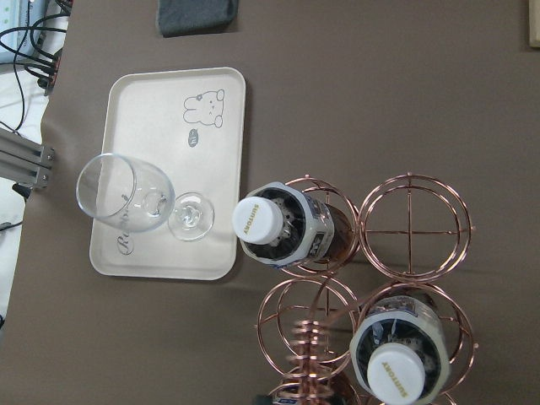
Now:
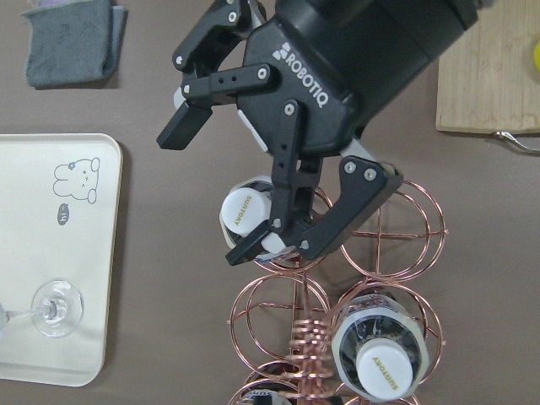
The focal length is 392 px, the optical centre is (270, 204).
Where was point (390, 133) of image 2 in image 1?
[490, 53]
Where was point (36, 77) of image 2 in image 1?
[167, 24]
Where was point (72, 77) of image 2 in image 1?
[200, 22]
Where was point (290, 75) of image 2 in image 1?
out of view
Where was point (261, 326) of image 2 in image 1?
[379, 223]
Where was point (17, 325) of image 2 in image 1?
[154, 233]
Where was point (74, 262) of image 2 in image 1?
[205, 178]
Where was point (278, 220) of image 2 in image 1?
moved
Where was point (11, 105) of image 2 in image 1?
[143, 51]
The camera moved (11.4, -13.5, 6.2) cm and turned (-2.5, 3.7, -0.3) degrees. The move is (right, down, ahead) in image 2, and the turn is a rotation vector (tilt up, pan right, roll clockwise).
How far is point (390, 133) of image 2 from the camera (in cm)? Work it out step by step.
In image 1: (490, 53)
Lens distortion: small
Corrected for the turn = (490, 53) rotated by (2.5, -3.7, 0.3) degrees = (462, 40)
Parallax in y = 40 - 133 = -93 px
Pixels from centre = 40 - 204 = -164 px
Depth = (focal length * move down - pixels from centre * move ahead) / parallax = (392 * (-13.5) - (-164) * 6.2) / (-93) = (-5292 - (-1016.8)) / (-93) = -4275.2 / (-93) = 46.0 cm
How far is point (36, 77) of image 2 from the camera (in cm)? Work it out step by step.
In image 1: (167, 24)
Lens distortion: small
Corrected for the turn = (167, 24) rotated by (2.5, -3.7, 0.3) degrees = (138, -2)
Parallax in x = 138 - 36 = 102 px
Pixels from centre = 138 - 270 = -132 px
Depth = (focal length * move right - pixels from centre * move ahead) / parallax = (392 * 11.4 - (-132) * 6.2) / 102 = (4468.8 - (-818.4)) / 102 = 5287.2 / 102 = 51.8 cm
